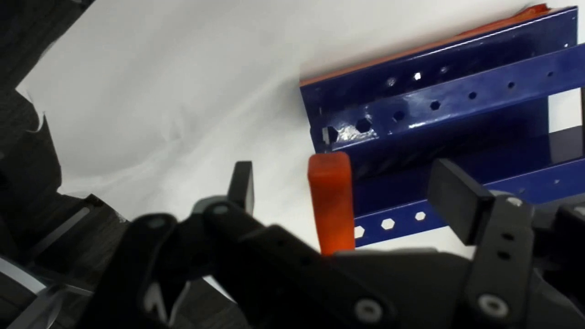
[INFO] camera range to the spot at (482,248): 86 millimeters
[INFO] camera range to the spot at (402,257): 93 millimeters
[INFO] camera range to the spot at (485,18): 237 millimeters
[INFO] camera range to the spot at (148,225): 102 millimeters
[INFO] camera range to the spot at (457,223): 137 millimeters
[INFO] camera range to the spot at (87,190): 260 millimeters
